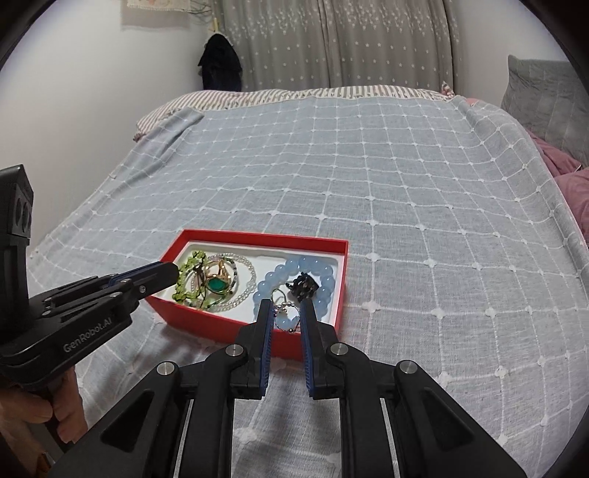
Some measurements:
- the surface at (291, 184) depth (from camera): 44.3cm
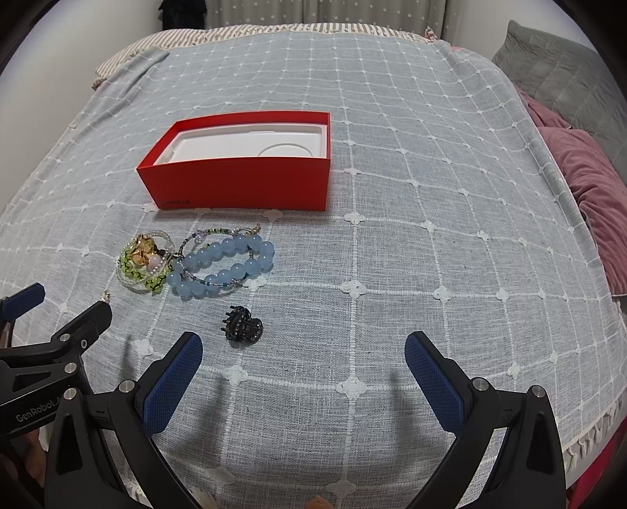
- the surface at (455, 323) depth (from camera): 16.6cm
